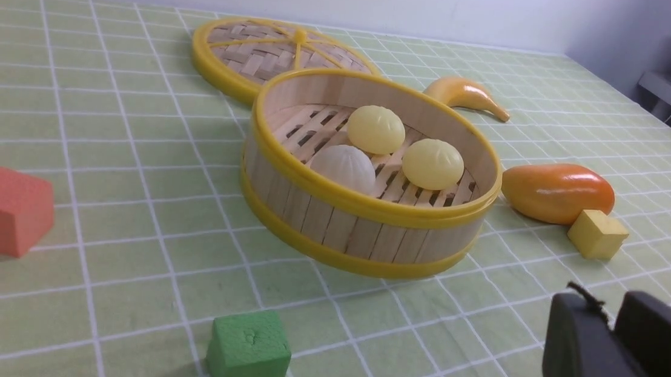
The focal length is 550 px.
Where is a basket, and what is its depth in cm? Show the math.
Pixel: (396, 233)
Opposite edges: (250, 130), (483, 220)
Size in pixels = sqrt((483 - 250)^2 + (220 - 130)^2) = 250 px
Actual size ≈ 19.0 cm
Distance = focal length * actual size / size in pixels = 550 * 19.0 / 250 = 41.8 cm
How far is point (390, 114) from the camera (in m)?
0.48
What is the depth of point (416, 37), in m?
0.96
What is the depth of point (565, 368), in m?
0.10
